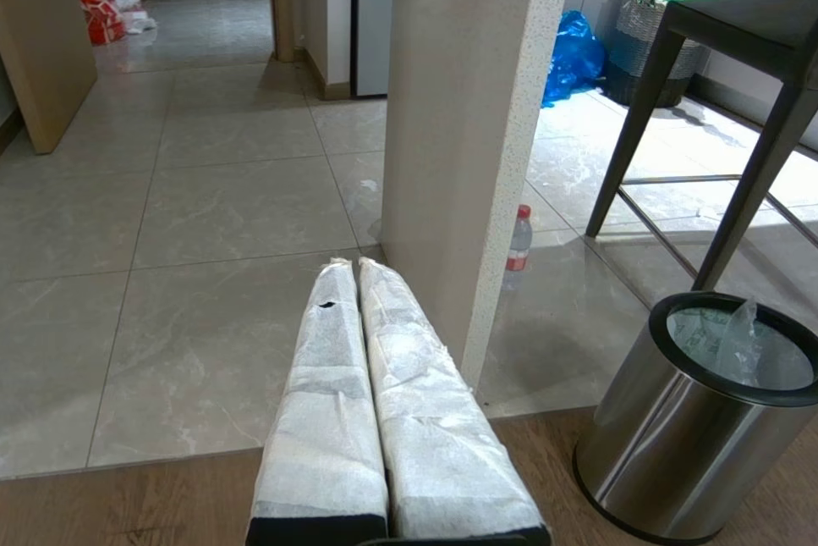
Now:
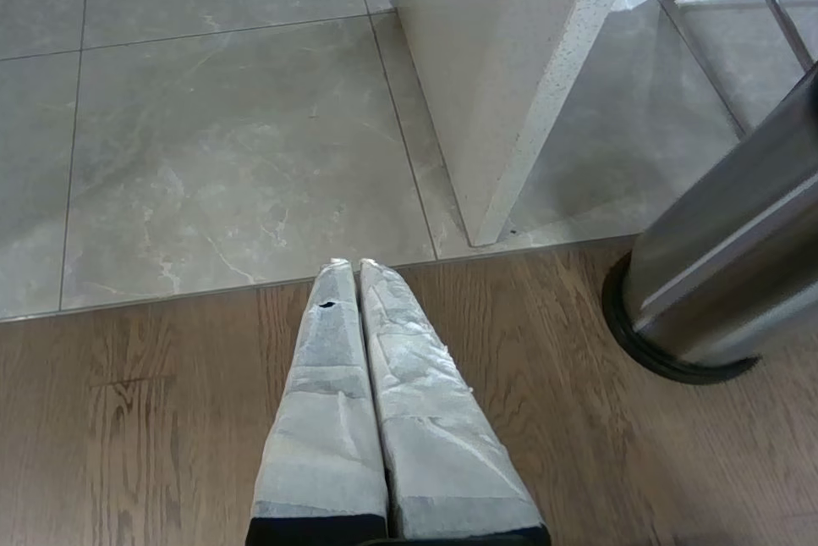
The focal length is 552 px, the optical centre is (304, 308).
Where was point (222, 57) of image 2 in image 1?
[241, 276]
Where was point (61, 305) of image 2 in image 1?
[88, 462]
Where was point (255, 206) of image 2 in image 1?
[264, 384]
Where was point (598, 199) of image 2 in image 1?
[556, 378]
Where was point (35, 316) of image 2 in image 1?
[63, 472]
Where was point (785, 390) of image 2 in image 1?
[755, 540]
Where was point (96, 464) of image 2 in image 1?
out of view
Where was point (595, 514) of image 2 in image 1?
out of view
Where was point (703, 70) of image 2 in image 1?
[626, 285]
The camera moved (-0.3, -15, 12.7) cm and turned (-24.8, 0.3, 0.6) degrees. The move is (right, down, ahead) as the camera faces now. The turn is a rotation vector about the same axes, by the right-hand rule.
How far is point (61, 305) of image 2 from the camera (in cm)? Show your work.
Match in image 1: (88, 462)
Lens distortion: small
Without the rotation = (88, 462) rotated by (24.8, -0.3, -0.6) degrees = (90, 221)
Disparity in y = 221 - 305 = -84 px
Pixels from centre = 221 - 308 = -87 px
Depth = (focal length * move down - pixels from centre * move ahead) / disparity = (552 * (-15) - (-87) * 12.7) / (-84) = (-8280 - (-1104.9)) / (-84) = -7175.1 / (-84) = 85.4 cm
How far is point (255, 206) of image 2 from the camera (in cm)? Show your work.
Match in image 1: (264, 384)
Lens distortion: small
Without the rotation = (264, 384) rotated by (24.8, -0.3, -0.6) degrees = (259, 140)
Disparity in y = 140 - 206 = -66 px
Pixels from centre = 140 - 308 = -168 px
Depth = (focal length * move down - pixels from centre * move ahead) / disparity = (552 * (-15) - (-168) * 12.7) / (-66) = (-8280 - (-2133.6)) / (-66) = -6146.4 / (-66) = 93.1 cm
